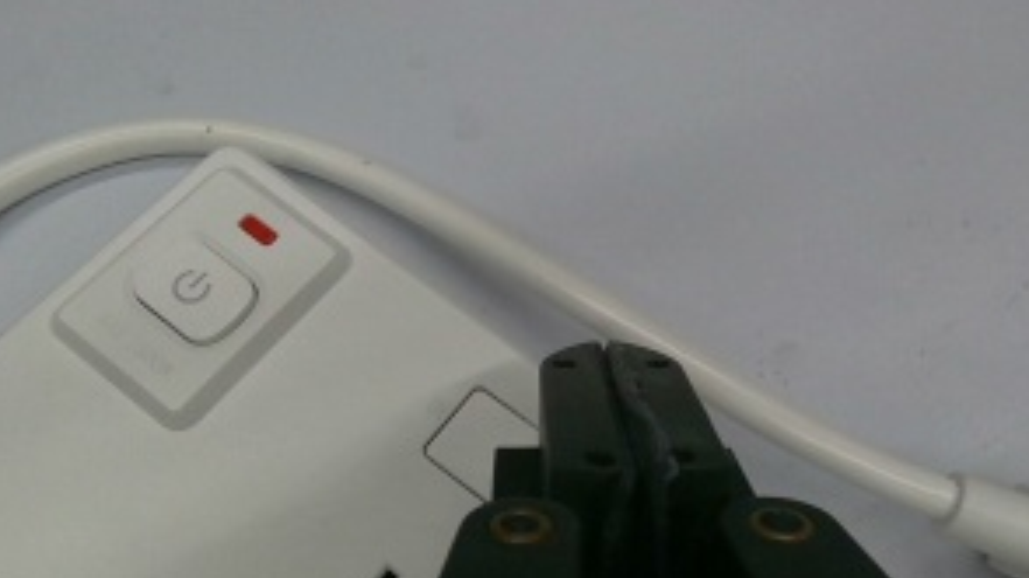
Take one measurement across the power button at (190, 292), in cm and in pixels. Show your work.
Real size ≈ 1.3 cm
Edge pixels: (166, 324), (218, 258)
Size in pixels = √((218 − 166)² + (324 − 258)²) = 84 px
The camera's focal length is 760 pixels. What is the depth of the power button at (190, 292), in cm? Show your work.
Depth = focal length × real size / size in pixels = 760 × 1.3 / 84 = 11.8 cm
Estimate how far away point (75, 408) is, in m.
0.11
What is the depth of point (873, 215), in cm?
15.9
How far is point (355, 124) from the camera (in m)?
0.16
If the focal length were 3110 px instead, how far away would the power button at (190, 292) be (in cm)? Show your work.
Depth = focal length × real size / size in pixels = 3110 × 1.3 / 84 = 48.1 cm
